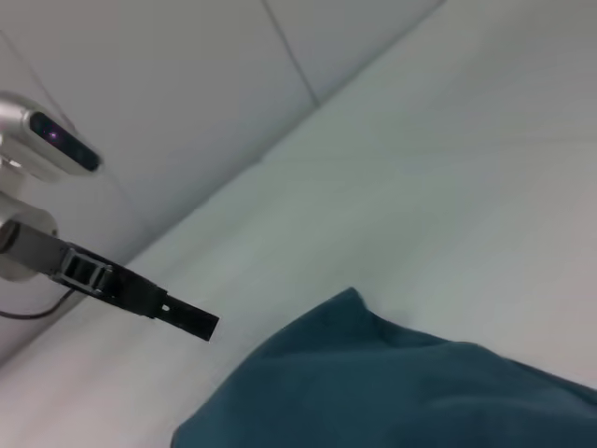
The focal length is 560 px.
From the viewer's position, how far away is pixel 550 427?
0.898 feet

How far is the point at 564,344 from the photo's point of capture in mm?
334

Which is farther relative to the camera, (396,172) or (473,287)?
(396,172)

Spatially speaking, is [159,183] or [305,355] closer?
[305,355]

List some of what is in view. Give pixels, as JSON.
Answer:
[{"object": "shirt", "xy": [401, 391]}]

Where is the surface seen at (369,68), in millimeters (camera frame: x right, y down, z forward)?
(131, -312, 1122)

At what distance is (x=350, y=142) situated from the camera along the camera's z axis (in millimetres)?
830

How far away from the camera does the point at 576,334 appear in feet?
1.104

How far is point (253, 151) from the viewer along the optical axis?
1.030 metres

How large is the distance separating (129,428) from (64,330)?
340 mm

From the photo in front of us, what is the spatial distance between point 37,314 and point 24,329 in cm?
2.7

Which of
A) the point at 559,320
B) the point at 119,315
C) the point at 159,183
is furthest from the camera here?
the point at 159,183

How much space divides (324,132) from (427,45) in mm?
279

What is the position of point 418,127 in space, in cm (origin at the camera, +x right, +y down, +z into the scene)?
(14.9, -12.9, 73.9)

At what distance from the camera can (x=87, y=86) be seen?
868 mm

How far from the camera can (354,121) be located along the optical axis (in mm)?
902

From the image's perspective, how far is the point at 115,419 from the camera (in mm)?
527

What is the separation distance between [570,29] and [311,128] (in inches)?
16.88
